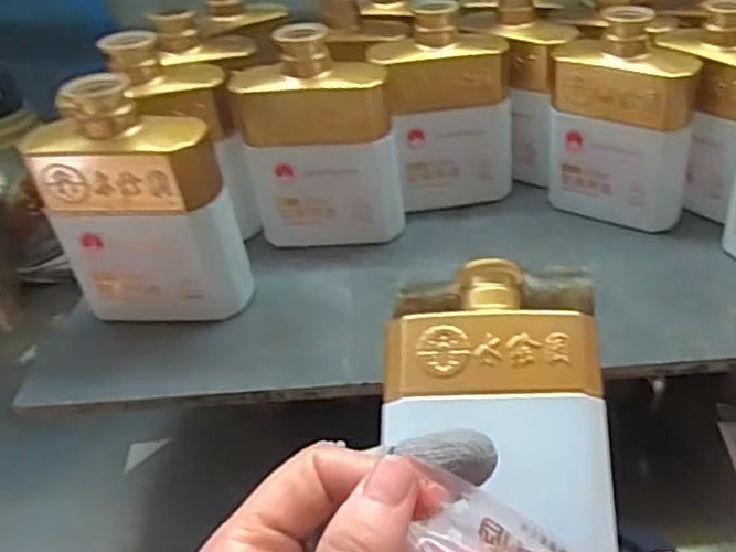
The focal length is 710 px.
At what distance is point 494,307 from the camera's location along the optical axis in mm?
386

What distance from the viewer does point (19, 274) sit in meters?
0.725

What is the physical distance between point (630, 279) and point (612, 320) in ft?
0.177

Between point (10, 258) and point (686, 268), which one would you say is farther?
point (10, 258)

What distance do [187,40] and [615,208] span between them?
1.210ft

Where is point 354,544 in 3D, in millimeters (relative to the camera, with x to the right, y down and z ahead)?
(-2, 71, 192)

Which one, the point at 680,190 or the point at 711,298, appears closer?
the point at 711,298

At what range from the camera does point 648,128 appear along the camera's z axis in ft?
1.674

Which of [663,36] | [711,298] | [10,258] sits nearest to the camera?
[711,298]

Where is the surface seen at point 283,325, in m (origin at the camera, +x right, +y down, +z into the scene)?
(-0.058, 0.036, 0.537)

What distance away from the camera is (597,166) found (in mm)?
553

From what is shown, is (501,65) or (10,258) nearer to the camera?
(501,65)

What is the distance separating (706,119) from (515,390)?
1.024 feet

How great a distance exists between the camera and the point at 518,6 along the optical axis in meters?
0.585

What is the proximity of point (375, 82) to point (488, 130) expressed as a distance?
12.4cm

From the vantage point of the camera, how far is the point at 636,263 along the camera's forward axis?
0.541 meters

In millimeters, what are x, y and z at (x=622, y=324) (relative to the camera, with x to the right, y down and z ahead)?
(183, 35, 485)

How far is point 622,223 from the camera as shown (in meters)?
0.575

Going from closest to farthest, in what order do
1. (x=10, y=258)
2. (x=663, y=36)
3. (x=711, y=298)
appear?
(x=711, y=298) → (x=663, y=36) → (x=10, y=258)

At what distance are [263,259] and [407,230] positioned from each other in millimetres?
121

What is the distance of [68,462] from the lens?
2.080ft

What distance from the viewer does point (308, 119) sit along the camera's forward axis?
0.547 m

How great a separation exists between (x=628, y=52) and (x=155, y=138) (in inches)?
13.34
